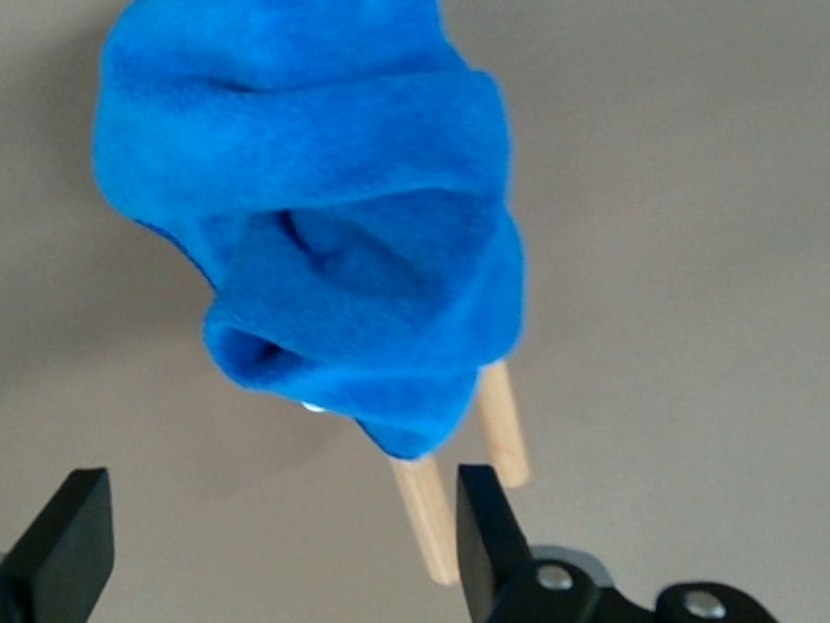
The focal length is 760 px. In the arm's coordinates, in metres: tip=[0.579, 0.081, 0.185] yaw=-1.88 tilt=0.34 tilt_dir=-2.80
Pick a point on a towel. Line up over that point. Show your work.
Towel: pixel (308, 183)
Going straight down, the gripper lands at: (257, 377)
Offset right in the image ≈ 0.016 m
Offset up in the image ≈ 0.055 m
Image right, in the arm's axes = (cos(yaw), sin(yaw)) = (cos(-1.88), sin(-1.88)) = (-0.304, -0.953)
Image up, in the arm's axes = (-sin(yaw), cos(yaw)) = (0.953, -0.304)
Move = offset right * image right + offset up * image up = 0.016 * (-0.304, -0.953) + 0.055 * (0.953, -0.304) = (0.048, -0.032) m
Goal = tip + move = (0.579, 0.081) + (0.048, -0.032) = (0.627, 0.049) m
Length of the move = sqrt(0.048^2 + (-0.032)^2) = 0.058 m
Lined up already (within 0.02 m)? 0.058 >= 0.02, so no
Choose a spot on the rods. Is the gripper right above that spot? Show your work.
Rods: pixel (429, 512)
Going straight down, the gripper lands at: (257, 377)
Offset right in the image ≈ 0.057 m
Offset up in the image ≈ -0.074 m
Image right, in the arm's axes = (cos(yaw), sin(yaw)) = (cos(-1.88), sin(-1.88)) = (-0.304, -0.953)
Image up, in the arm's axes = (-sin(yaw), cos(yaw)) = (0.953, -0.304)
Move = offset right * image right + offset up * image up = 0.057 * (-0.304, -0.953) + (-0.074) * (0.953, -0.304) = (-0.088, -0.032) m
Goal = tip + move = (0.579, 0.081) + (-0.088, -0.032) = (0.491, 0.049) m
Length of the move = sqrt((-0.088)^2 + (-0.032)^2) = 0.094 m
Lined up (within 0.02 m)? 0.094 >= 0.02, so no
